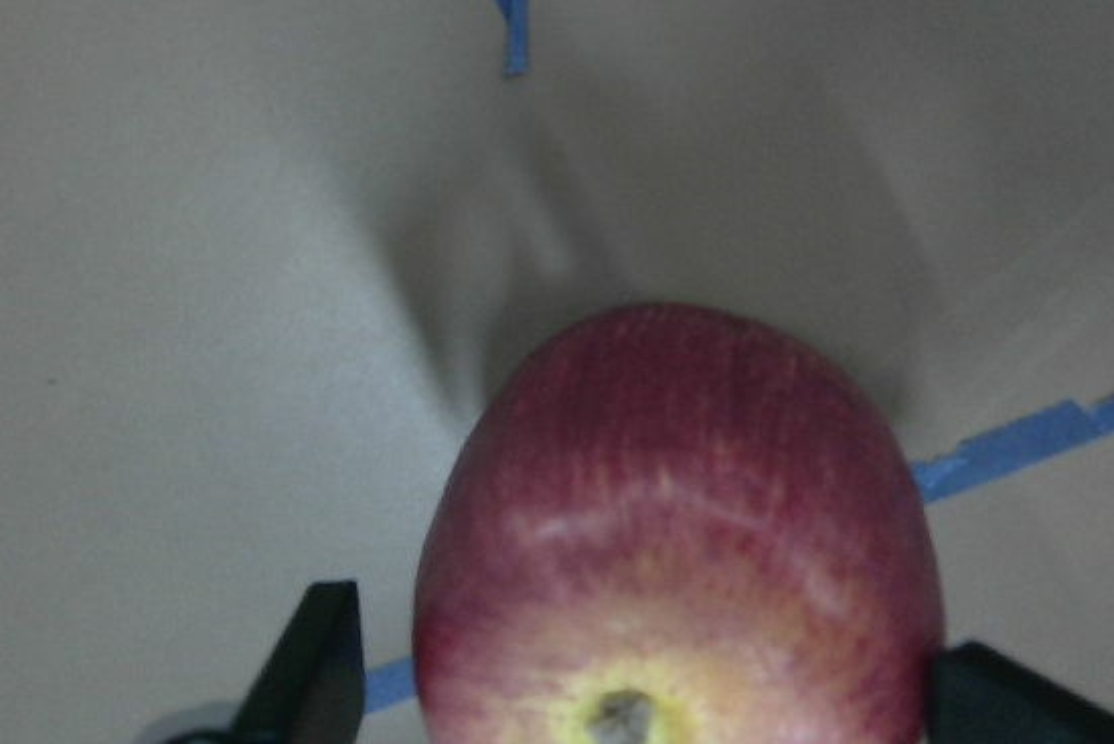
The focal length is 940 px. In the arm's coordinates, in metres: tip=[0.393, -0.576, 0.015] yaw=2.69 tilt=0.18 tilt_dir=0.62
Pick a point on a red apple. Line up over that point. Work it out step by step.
Red apple: at (677, 552)
Spot straight below the gripper: (642, 533)
Gap right in the image ~ 0.005 m
Gap up in the image ~ 0.033 m (measured in the arm's xy plane; from this camera angle, the point appears below the landing spot)
Image right, in the arm's axes = (cos(yaw), sin(yaw)) = (cos(2.69), sin(2.69)) = (-0.900, 0.436)
Image up, in the arm's axes = (-sin(yaw), cos(yaw)) = (-0.436, -0.900)
Move = gap right * image right + gap up * image up = 0.005 * (-0.900, 0.436) + 0.033 * (-0.436, -0.900) = (-0.019, -0.028) m
Target = tip + move = (0.393, -0.576) + (-0.019, -0.028) = (0.374, -0.604) m
Length of the move = sqrt((-0.019)**2 + (-0.028)**2) = 0.034 m
Lined up before the move (within 0.02 m)? 0.034 >= 0.02, so no
